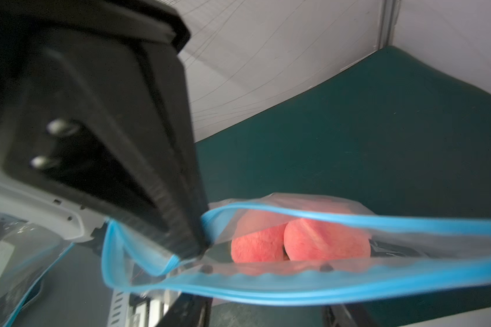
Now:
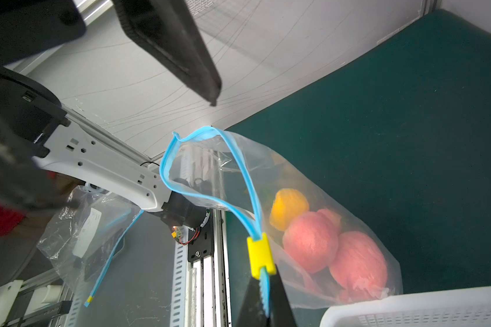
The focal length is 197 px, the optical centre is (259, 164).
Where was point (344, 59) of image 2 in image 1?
[311, 82]
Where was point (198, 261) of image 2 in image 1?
[143, 305]
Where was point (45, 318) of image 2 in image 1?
out of view
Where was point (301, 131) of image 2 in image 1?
[271, 149]
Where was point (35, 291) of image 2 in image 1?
out of view
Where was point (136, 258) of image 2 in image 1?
[57, 306]
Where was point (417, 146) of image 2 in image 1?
[384, 165]
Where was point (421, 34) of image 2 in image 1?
[377, 66]
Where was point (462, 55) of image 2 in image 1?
[414, 85]
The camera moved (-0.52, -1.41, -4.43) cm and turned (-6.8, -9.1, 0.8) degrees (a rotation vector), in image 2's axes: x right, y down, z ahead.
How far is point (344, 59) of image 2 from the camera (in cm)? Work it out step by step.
Match in image 1: (311, 82)
Lens distortion: small, but non-square pixels can throw off triangulation
Estimated depth ≈ 58.8 cm
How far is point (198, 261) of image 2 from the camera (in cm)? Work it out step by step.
Match in image 1: (143, 305)
Lens distortion: small, but non-square pixels can throw off triangulation
Estimated depth ≈ 47.2 cm
